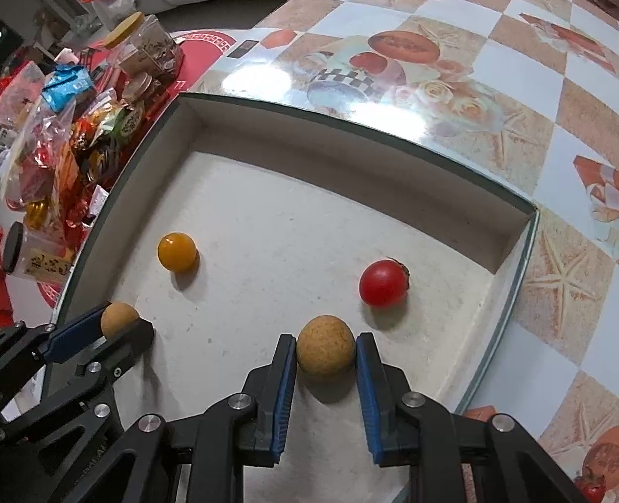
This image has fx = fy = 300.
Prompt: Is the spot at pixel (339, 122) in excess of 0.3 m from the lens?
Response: No

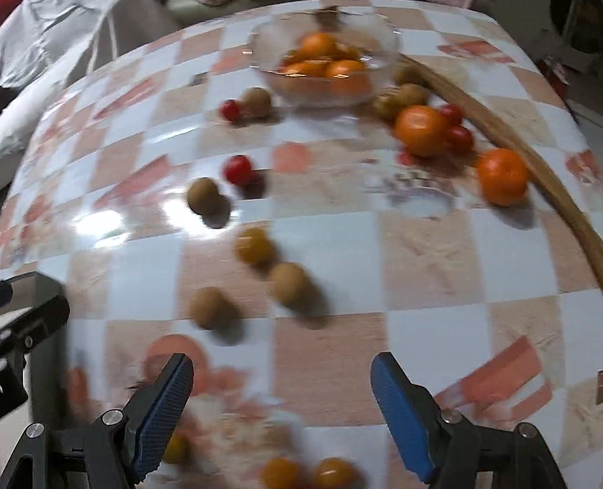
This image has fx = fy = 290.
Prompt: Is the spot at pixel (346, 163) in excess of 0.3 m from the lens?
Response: No

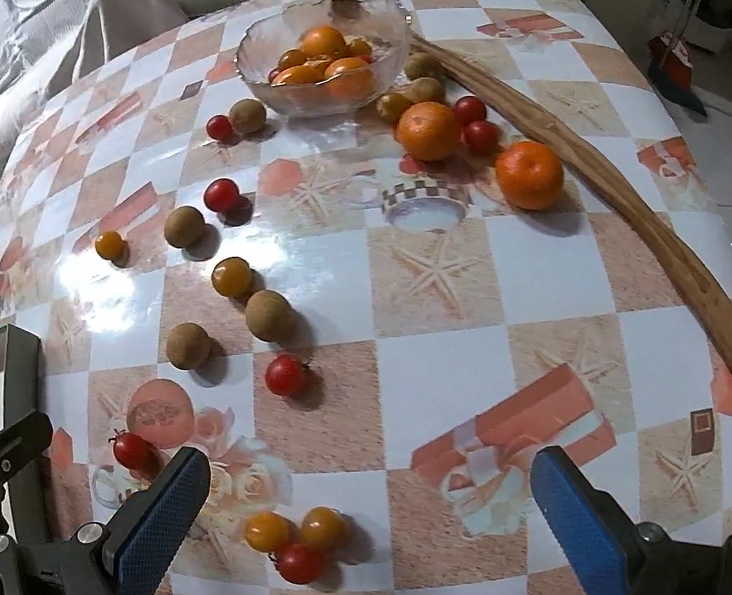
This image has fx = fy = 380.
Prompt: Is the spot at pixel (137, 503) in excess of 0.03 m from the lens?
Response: Yes

